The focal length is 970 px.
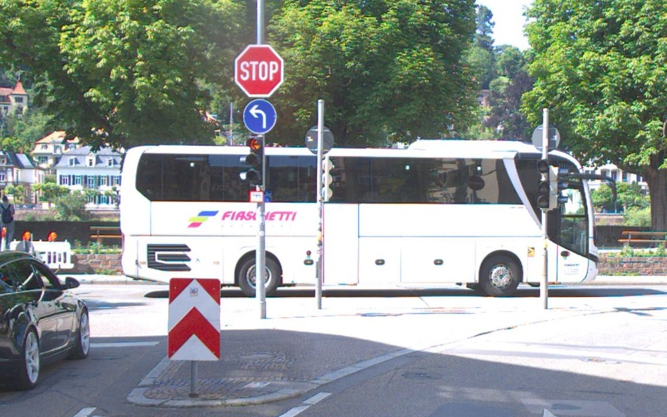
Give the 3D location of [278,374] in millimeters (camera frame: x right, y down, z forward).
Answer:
(-620, 1783, 10918)

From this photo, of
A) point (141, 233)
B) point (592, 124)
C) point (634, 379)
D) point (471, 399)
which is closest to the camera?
point (471, 399)

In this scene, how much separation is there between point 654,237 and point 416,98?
519 inches

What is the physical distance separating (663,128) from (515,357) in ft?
88.1

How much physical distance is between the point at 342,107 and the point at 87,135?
9.85 meters

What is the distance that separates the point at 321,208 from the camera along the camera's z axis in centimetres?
2028

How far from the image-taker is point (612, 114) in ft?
128

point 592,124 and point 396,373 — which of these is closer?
point 396,373

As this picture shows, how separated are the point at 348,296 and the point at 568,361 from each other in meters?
12.0

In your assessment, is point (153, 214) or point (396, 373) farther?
point (153, 214)

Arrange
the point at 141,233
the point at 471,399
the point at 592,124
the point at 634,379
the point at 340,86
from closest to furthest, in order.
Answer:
1. the point at 471,399
2. the point at 634,379
3. the point at 141,233
4. the point at 340,86
5. the point at 592,124

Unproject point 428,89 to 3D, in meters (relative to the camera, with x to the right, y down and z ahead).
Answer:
(3.51, -4.18, 35.71)

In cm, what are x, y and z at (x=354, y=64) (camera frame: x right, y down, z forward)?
(76, -485, 3468)

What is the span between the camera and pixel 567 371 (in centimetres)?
1199

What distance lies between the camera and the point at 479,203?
24230 mm

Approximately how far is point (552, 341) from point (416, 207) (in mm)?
9368

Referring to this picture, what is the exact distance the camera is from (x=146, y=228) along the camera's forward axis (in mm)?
23727

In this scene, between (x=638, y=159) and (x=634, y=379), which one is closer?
(x=634, y=379)

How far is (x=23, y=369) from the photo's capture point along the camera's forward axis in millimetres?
10353

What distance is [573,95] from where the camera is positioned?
41.9 metres

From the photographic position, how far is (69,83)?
120ft

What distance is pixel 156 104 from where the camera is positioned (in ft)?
115

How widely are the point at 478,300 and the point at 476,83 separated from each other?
1655cm
